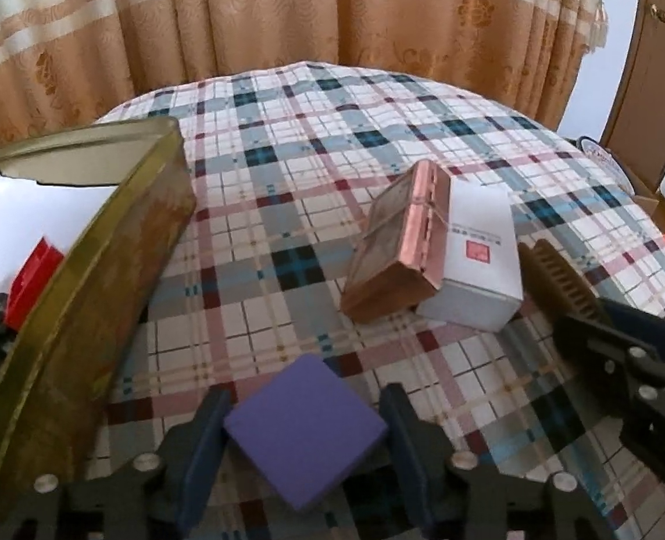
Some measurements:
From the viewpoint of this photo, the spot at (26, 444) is 0.06 metres away.
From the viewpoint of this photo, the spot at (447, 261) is 0.13 metres away.
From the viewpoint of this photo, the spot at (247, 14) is 0.41 metres away.
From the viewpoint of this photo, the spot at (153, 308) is 0.15 metres away.
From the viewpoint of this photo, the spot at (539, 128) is 0.28 metres away.
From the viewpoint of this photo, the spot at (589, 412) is 0.12 metres away.
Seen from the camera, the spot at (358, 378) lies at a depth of 0.13 metres.
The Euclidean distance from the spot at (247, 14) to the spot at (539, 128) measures 0.41 metres.
